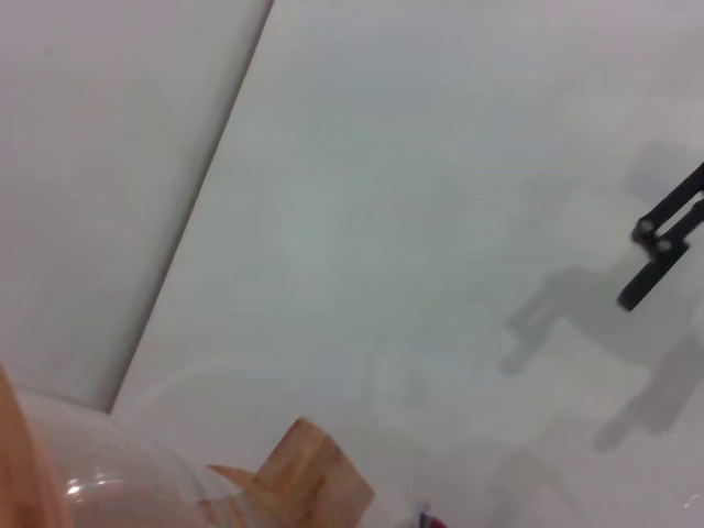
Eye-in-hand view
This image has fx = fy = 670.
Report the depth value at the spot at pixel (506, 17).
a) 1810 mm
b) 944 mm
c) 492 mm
c) 492 mm
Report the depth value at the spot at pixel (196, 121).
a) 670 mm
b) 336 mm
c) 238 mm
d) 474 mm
d) 474 mm
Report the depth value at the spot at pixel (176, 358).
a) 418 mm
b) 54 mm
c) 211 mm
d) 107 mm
a) 418 mm
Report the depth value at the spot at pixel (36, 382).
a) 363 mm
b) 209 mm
a) 363 mm
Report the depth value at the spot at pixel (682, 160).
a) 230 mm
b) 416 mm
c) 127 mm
b) 416 mm
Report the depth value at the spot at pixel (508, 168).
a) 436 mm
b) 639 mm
a) 436 mm
